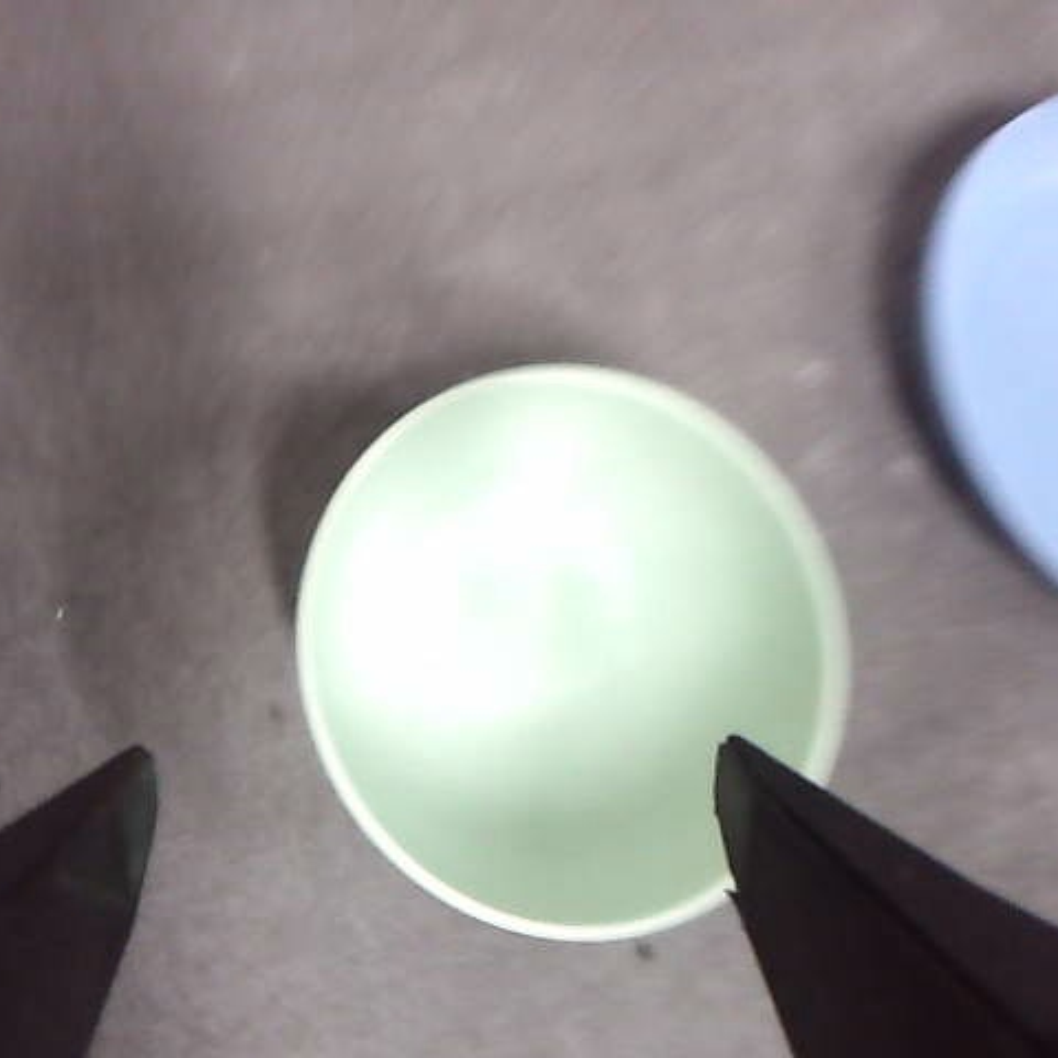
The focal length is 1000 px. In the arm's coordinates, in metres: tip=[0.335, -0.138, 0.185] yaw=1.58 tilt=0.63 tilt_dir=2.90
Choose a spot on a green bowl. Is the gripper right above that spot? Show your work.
Green bowl: at (567, 585)
Spot straight below the gripper: (359, 776)
Offset right in the image ≈ 0.065 m
Offset up in the image ≈ 0.054 m
Image right, in the arm's axes = (cos(yaw), sin(yaw)) = (cos(1.58), sin(1.58)) = (-0.009, 1.000)
Image up, in the arm's axes = (-sin(yaw), cos(yaw)) = (-1.000, -0.009)
Move = offset right × image right + offset up × image up = 0.065 × (-0.009, 1.000) + 0.054 × (-1.000, -0.009) = (-0.055, 0.065) m
Goal = tip + move = (0.335, -0.138) + (-0.055, 0.065) = (0.280, -0.073) m
Length of the move = √((-0.055)² + 0.065²) = 0.085 m
Lined up (within 0.02 m)? 0.085 ≥ 0.02, so no
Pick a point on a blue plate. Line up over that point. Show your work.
Blue plate: at (1028, 254)
Spot straight below the gripper: (359, 776)
Offset right in the image ≈ 0.234 m
Offset up in the image ≈ 0.176 m
Image right, in the arm's axes = (cos(yaw), sin(yaw)) = (cos(1.58), sin(1.58)) = (-0.009, 1.000)
Image up, in the arm's axes = (-sin(yaw), cos(yaw)) = (-1.000, -0.009)
Move = offset right × image right + offset up × image up = 0.234 × (-0.009, 1.000) + 0.176 × (-1.000, -0.009) = (-0.178, 0.232) m
Goal = tip + move = (0.335, -0.138) + (-0.178, 0.232) = (0.157, 0.094) m
Length of the move = √((-0.178)² + 0.232²) = 0.292 m
Lined up before moving (within 0.02 m)? 0.292 ≥ 0.02, so no
